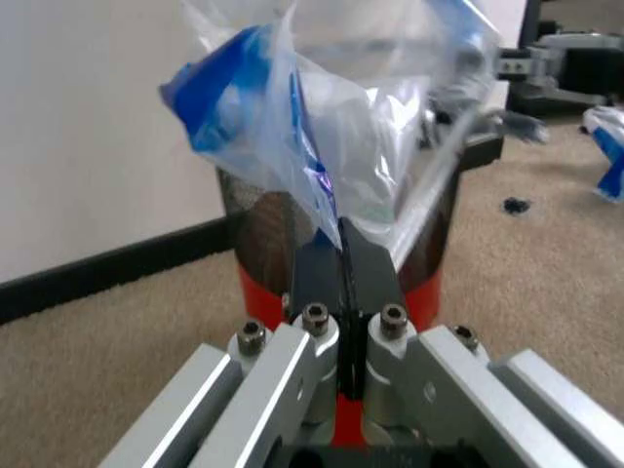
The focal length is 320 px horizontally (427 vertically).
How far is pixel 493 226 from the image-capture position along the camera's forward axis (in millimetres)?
588

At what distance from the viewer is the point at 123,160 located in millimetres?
460

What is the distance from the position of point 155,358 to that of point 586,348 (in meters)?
0.555

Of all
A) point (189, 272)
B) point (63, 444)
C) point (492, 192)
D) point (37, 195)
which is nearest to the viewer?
point (63, 444)

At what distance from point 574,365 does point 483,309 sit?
0.108m

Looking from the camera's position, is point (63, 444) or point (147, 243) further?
point (147, 243)

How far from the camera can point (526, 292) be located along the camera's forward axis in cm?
46.5

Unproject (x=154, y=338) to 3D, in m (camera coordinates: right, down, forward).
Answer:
(-0.220, 0.110, 0.447)

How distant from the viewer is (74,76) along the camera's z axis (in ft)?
1.320

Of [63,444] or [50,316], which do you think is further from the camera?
[50,316]

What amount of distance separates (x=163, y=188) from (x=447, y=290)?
1.499ft

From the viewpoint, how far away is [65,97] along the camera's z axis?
0.406 m

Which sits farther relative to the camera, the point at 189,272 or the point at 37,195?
the point at 189,272

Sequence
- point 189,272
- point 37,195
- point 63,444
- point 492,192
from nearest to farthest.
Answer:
point 63,444
point 37,195
point 189,272
point 492,192

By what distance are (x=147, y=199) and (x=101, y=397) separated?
0.220 meters

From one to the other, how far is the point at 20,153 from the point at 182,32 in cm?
24.1

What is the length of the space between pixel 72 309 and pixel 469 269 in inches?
24.79

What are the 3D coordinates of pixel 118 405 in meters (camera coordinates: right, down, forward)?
(-0.230, 0.153, 0.378)

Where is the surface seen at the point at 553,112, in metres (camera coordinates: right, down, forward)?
(0.751, -0.285, 0.964)

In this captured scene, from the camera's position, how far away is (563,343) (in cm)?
39.9

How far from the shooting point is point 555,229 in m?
0.571

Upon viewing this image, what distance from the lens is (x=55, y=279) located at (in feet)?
1.572

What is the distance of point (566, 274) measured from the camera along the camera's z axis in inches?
19.22
